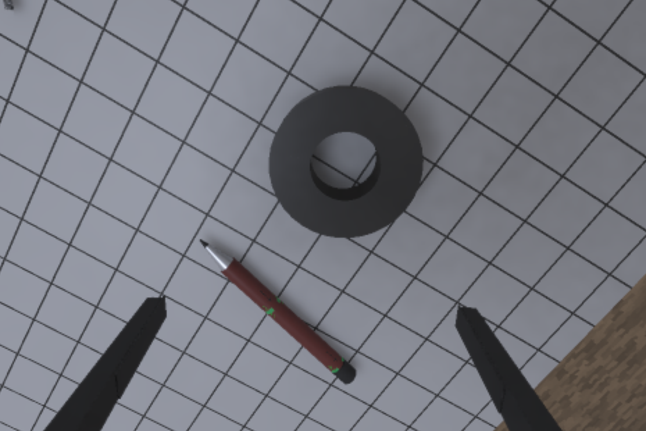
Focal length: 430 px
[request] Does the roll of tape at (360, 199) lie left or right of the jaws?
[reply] right
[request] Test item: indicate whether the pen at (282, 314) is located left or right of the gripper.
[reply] left
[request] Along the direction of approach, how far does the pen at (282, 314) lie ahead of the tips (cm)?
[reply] approx. 5.8cm
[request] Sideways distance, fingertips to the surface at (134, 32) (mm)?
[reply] left 83mm
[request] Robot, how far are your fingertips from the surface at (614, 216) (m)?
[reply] approx. 0.165m
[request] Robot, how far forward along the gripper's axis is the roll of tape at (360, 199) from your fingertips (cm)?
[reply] approx. 4.9cm
